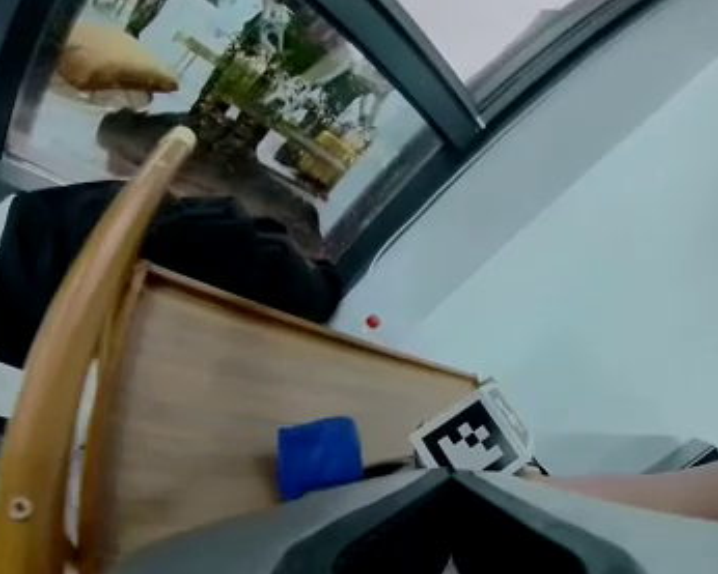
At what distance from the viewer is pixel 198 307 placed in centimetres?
34.5

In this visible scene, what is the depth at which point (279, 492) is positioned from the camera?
0.846 feet

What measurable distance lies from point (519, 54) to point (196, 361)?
853mm

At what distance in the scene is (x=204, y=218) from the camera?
0.48 metres

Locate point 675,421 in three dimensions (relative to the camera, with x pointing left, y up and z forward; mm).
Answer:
(-1168, -500, 725)

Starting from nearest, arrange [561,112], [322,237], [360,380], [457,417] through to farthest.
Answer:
1. [457,417]
2. [360,380]
3. [561,112]
4. [322,237]

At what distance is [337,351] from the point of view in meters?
0.45

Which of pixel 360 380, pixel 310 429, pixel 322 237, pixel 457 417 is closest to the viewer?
pixel 457 417

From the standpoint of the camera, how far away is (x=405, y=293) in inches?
27.47

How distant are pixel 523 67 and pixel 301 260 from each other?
0.67 metres

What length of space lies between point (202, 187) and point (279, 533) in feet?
4.90

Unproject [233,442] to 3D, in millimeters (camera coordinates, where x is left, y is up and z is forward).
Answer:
(121, -138, 269)

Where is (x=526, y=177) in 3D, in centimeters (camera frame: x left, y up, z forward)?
(-32.3, 23.1, 55.6)

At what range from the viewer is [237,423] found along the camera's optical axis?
0.28 m

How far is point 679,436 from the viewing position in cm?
69.7

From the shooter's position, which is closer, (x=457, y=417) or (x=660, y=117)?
(x=457, y=417)

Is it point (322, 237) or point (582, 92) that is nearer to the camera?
point (582, 92)

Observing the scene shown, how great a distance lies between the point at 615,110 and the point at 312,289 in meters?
0.73

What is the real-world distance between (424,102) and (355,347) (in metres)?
0.52

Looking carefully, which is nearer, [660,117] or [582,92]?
[660,117]

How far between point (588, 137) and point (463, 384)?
0.57 meters

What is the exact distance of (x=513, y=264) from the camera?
0.59 metres

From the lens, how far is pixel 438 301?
622 millimetres
